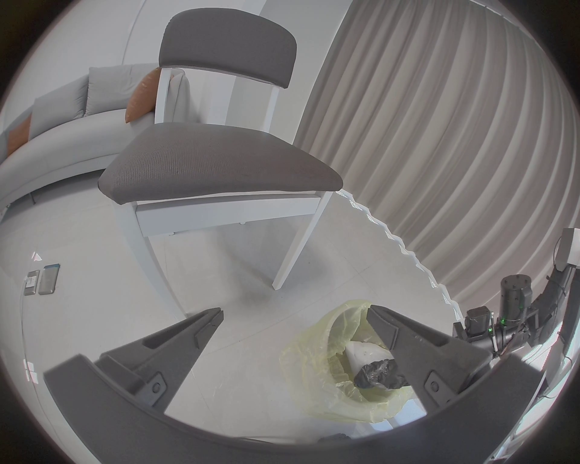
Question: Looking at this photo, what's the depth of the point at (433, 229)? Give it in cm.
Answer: That's 96.0 centimetres.

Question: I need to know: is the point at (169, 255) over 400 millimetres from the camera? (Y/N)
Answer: Y.

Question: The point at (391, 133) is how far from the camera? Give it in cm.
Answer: 106.0 centimetres from the camera.

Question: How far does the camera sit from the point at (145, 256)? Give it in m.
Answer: Close to 0.188 metres.

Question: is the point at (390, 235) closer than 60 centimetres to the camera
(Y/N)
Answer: N.

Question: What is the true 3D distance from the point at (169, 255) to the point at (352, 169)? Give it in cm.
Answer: Just about 159.6 centimetres.

